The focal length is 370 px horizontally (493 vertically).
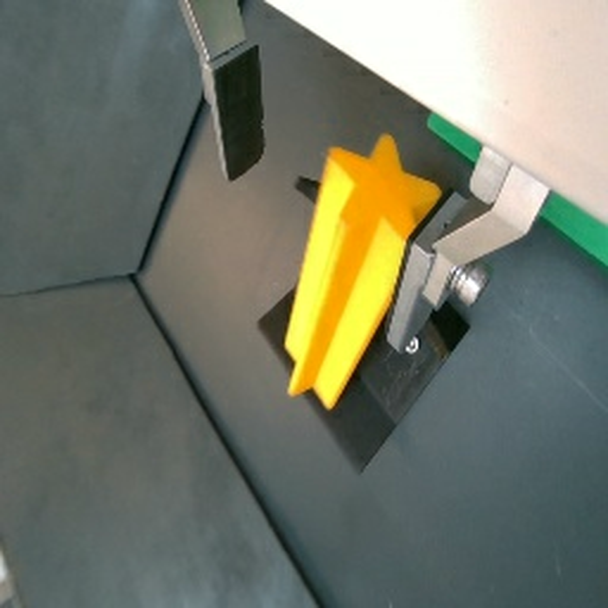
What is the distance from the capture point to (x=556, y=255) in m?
0.227

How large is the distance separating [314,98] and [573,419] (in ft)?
0.828

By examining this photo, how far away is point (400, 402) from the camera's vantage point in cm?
27.9

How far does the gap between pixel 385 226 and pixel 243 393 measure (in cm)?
24.7

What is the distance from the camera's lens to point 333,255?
0.169 meters

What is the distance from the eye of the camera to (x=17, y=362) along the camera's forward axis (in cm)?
40.8

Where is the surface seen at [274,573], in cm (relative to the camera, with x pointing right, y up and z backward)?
(-2.1, -18.6, -33.7)

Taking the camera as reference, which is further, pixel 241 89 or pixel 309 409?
pixel 309 409

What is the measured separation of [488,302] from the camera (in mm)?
249

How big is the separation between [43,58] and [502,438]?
1.491 ft

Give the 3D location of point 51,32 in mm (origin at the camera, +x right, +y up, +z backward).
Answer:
(-223, 185, -333)

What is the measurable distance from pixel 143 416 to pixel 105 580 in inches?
4.50

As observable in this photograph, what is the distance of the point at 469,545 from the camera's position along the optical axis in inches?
10.51

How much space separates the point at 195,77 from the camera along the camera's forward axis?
35.3 cm

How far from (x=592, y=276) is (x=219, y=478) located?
1.068ft

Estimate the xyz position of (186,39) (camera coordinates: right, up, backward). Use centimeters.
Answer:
(-10.2, 18.4, -34.0)

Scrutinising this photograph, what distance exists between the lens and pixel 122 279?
44.8 cm

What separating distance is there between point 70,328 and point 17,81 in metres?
0.195

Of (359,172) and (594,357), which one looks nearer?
(359,172)

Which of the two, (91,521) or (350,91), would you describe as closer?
(350,91)

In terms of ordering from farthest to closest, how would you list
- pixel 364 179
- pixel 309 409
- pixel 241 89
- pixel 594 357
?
pixel 309 409 → pixel 594 357 → pixel 364 179 → pixel 241 89

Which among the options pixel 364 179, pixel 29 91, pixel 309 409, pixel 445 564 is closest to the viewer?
pixel 364 179

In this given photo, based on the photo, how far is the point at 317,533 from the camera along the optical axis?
1.103ft
